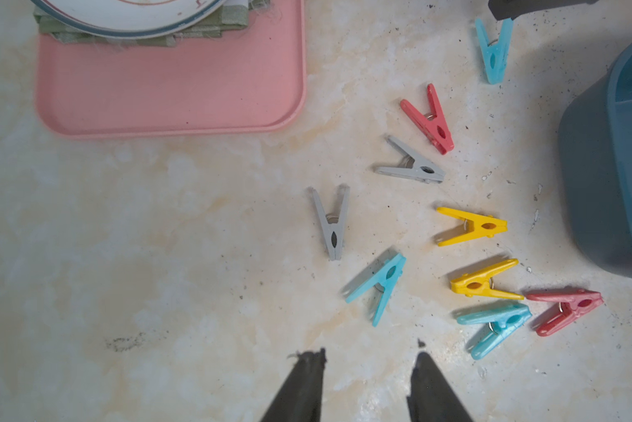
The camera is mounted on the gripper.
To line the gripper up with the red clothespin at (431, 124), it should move 61 millimeters to the right and 38 millimeters up.
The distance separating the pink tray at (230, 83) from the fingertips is 228 millimeters.
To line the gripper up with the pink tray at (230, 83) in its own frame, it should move 107 millimeters to the left and 65 millimeters up.
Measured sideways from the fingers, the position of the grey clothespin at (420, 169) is 51 millimeters to the right.
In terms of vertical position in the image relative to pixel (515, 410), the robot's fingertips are further up.
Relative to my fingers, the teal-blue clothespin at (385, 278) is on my right.
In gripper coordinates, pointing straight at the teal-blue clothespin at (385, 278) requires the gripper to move down.
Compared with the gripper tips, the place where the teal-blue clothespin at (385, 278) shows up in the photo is higher.
